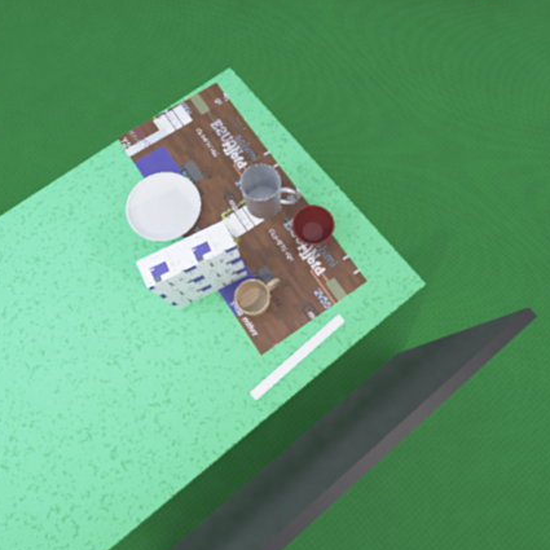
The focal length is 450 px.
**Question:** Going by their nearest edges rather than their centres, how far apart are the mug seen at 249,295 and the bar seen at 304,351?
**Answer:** 11.2cm.

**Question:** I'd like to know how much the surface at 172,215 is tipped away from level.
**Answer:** 0°.

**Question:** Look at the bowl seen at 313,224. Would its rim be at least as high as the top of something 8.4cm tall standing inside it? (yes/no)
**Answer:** No.

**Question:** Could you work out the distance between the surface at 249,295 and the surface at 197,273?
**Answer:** 18.4cm.

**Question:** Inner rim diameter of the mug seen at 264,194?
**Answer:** 8.5cm.

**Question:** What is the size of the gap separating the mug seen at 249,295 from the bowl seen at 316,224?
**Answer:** 9.7cm.

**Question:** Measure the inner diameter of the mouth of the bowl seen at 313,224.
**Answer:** 9.0cm.

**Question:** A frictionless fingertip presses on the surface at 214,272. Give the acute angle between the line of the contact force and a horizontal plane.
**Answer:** 0°.

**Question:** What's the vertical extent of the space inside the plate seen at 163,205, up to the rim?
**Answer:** 1.0cm.

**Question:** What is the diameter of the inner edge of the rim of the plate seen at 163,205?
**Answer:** 16.5cm.

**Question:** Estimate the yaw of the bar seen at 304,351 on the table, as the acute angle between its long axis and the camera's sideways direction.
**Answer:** 40°.

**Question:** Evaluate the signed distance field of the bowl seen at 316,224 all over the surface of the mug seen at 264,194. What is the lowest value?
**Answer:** 1.8cm.

